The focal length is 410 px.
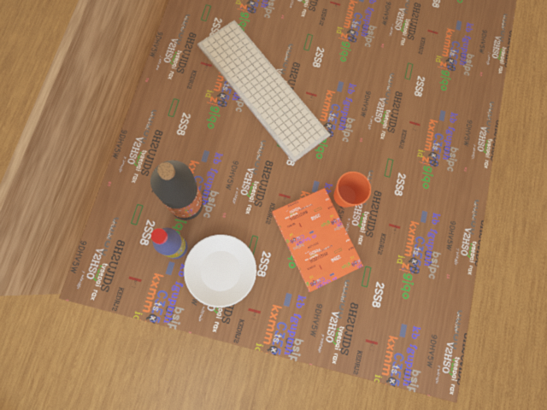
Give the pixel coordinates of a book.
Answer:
[317, 239]

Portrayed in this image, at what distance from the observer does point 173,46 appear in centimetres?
115.0

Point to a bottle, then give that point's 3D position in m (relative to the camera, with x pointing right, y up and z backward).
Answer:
(169, 243), at (-0.221, -0.081, -0.867)

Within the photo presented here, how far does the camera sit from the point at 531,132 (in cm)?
219.6

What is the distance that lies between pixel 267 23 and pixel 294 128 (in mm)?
339

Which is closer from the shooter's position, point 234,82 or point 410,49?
point 234,82

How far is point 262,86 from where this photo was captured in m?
1.133

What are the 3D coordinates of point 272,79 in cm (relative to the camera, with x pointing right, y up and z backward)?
(-0.4, 35.0, -113.8)

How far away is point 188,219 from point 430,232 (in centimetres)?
64.9

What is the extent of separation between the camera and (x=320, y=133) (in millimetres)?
1118

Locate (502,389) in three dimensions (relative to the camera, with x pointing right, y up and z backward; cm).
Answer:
(107.8, -86.5, -191.2)

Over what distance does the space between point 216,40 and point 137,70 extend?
303mm

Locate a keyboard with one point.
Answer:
[264, 90]

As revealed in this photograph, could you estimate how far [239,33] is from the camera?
3.809 ft

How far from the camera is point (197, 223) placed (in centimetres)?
105.7

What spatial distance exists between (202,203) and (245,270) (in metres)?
0.203

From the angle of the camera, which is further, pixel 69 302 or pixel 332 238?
pixel 69 302

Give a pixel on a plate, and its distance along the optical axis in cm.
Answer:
(220, 271), 103.3 cm

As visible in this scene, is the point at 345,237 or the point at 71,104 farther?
the point at 345,237

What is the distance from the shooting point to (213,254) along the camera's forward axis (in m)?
1.040

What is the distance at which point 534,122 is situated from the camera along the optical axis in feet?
7.253
